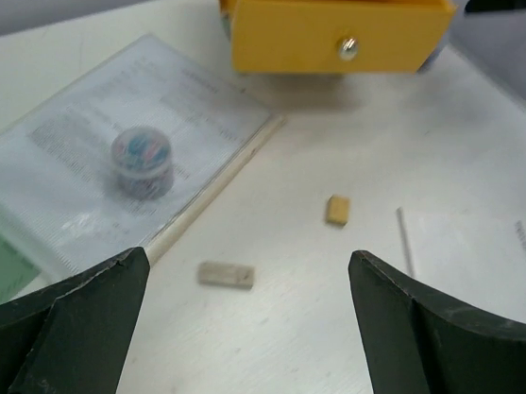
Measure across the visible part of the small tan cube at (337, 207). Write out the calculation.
Real size ≈ 3.5 cm
Endpoints: (336, 224), (339, 195)
Apparent size = sqrt((339 - 336)^2 + (224 - 195)^2) = 29 px
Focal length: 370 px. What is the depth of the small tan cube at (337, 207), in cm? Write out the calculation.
Distance = focal length * real size / apparent size = 370 * 3.5 / 29 = 44.7 cm
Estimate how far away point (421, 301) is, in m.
0.090
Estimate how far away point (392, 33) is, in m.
0.373
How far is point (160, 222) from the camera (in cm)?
39.0
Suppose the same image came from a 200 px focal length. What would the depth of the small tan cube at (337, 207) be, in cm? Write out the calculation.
Distance = focal length * real size / apparent size = 200 * 3.5 / 29 = 24.1 cm
